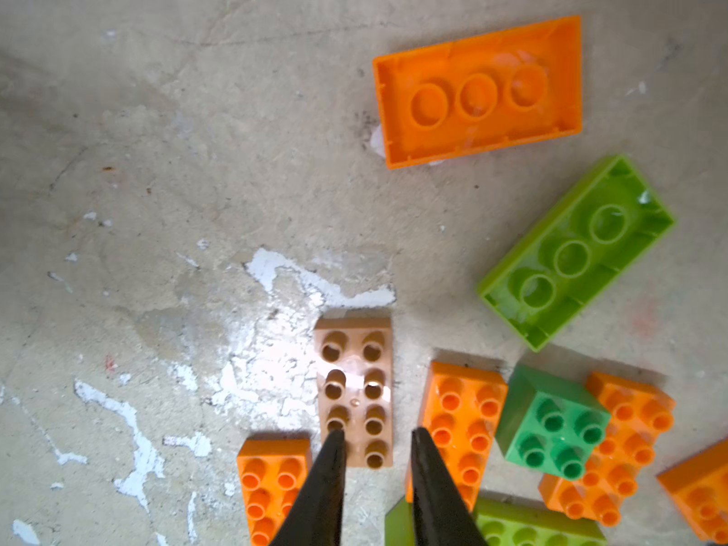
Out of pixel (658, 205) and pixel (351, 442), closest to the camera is pixel (658, 205).
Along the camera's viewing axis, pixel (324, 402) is 133 millimetres out.
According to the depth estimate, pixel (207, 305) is 135 millimetres from the camera.
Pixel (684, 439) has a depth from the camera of 137 millimetres.
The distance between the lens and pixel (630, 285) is 121 millimetres.
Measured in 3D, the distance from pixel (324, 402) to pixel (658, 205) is 141 millimetres.
